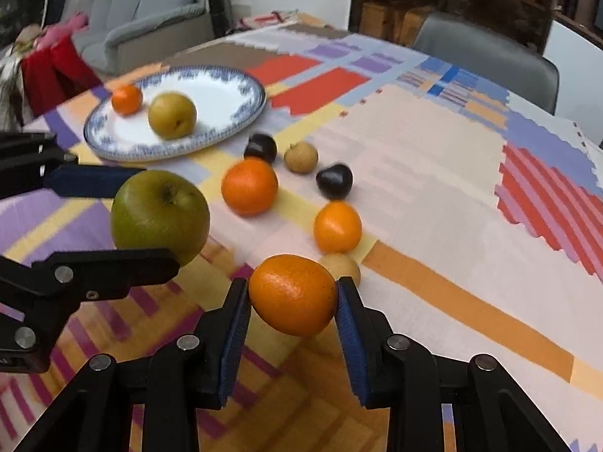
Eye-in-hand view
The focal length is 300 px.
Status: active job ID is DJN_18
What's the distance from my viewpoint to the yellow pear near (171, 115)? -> It's 25.0 cm away.
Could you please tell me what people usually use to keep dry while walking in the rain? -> People usually use an umbrella or a raincoat to keep dry.
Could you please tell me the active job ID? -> It is DJN_18.
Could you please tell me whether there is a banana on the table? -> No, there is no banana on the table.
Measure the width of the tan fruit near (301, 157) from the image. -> Approximately 2.9 cm.
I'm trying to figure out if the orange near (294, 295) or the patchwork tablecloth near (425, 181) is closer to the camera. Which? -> The orange sits closer.
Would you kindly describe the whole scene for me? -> Black grippers are holding a green fruit and an orange one above a table with a colourful patterned covering. More small round items lie on the table, and a patterned plate holds two of them. Chairs and other furniture can be seen in the background.
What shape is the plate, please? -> The plate is oval.
